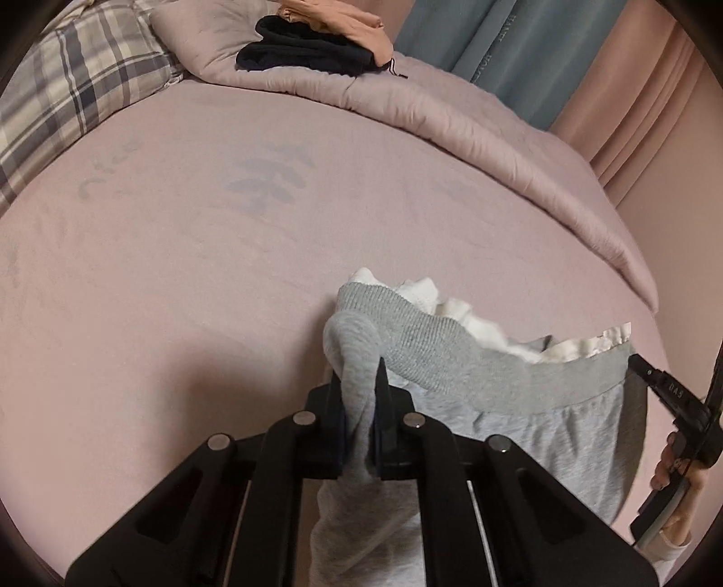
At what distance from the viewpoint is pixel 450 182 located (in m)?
0.391

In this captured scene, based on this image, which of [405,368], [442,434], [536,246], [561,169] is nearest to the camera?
[442,434]

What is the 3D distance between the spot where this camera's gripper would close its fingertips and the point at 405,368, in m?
0.039

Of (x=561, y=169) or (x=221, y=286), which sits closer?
(x=221, y=286)

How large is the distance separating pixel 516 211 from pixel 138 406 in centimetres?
55.9

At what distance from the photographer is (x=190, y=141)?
0.874 ft

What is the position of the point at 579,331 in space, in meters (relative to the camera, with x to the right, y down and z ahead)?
(0.315, 0.049, 0.309)

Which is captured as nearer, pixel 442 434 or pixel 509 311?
pixel 442 434

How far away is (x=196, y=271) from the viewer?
0.187m

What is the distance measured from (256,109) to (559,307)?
55.4 cm

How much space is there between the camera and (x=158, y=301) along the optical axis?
6.44 inches

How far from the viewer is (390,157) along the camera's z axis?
0.374 metres

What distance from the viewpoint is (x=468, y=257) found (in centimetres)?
29.8

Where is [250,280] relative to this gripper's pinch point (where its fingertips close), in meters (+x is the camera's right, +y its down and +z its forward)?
(-0.084, -0.047, 0.068)

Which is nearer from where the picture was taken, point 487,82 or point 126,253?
point 126,253

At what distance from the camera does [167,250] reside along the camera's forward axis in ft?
0.609

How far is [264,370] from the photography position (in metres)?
0.170

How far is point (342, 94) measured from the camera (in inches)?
16.18

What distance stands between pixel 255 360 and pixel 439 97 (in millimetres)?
602

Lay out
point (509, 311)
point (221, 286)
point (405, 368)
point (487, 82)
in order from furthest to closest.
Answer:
point (487, 82) → point (509, 311) → point (221, 286) → point (405, 368)

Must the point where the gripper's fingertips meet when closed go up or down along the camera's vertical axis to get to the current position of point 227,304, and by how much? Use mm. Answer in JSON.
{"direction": "up", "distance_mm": 29}

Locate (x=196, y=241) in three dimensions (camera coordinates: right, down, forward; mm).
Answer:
(-138, -47, 199)

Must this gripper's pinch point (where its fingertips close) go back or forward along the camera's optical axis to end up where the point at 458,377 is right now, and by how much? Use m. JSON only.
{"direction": "forward", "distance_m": 0.045}

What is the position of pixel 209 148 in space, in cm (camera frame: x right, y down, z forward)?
(-18.8, -18.3, 26.9)

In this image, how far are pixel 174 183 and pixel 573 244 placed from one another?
0.694 metres

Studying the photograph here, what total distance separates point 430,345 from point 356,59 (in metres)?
0.510

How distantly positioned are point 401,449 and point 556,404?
0.735 ft
